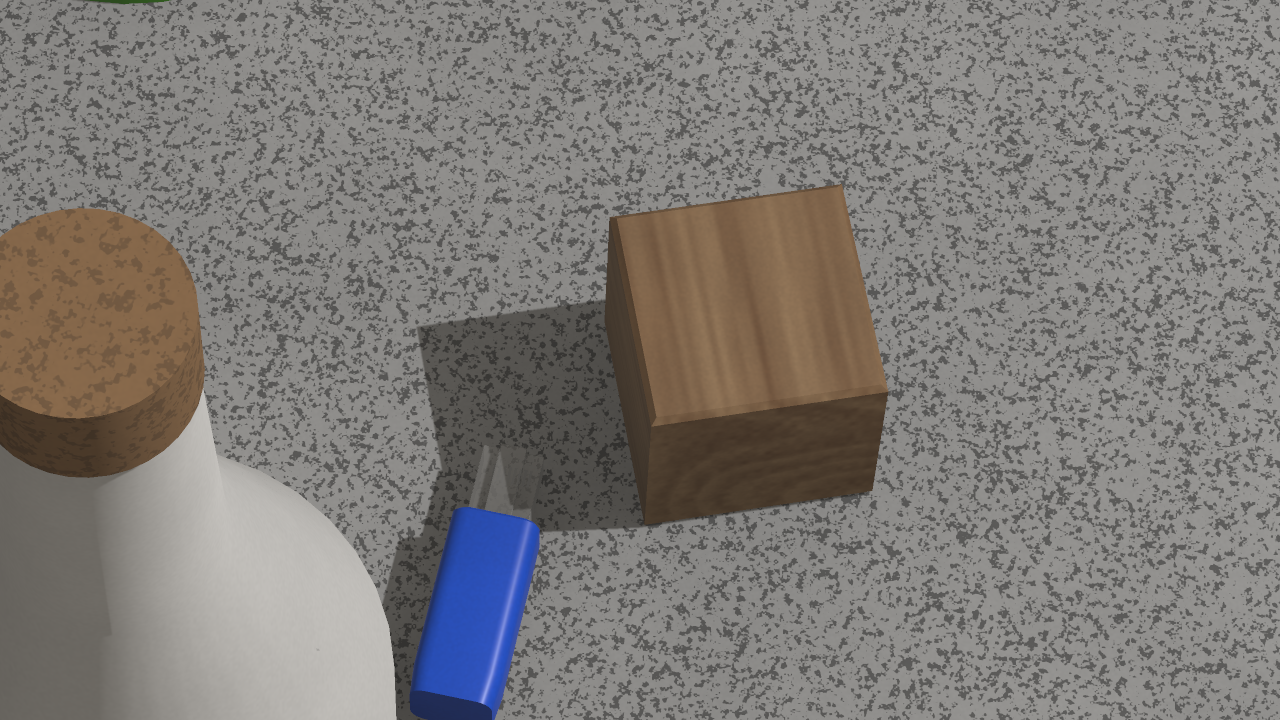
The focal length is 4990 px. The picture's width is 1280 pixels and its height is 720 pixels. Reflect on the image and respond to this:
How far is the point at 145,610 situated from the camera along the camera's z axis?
2.215ft

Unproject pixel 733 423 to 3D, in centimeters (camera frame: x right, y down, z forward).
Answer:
(1.7, 1.2, 91.8)

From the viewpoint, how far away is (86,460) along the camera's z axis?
63.3 cm

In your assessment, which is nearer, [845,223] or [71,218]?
[71,218]

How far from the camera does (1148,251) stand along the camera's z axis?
0.982 m

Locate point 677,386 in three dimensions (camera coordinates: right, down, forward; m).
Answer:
(0.007, 0.005, 0.915)

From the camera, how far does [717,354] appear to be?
0.918 m

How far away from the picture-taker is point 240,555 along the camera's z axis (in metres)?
0.689

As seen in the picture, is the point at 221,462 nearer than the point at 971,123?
Yes

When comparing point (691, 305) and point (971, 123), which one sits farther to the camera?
point (971, 123)

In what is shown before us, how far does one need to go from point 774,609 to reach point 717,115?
10.8 cm

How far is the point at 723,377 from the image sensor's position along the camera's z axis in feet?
3.006

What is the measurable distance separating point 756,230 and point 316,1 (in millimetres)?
122

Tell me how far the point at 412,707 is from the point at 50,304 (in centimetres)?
30.8

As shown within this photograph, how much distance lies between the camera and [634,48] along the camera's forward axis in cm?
99.9

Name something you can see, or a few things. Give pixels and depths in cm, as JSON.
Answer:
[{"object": "block", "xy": [744, 353], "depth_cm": 91.9}]

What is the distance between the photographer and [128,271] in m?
0.632

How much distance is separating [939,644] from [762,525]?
4.1 centimetres
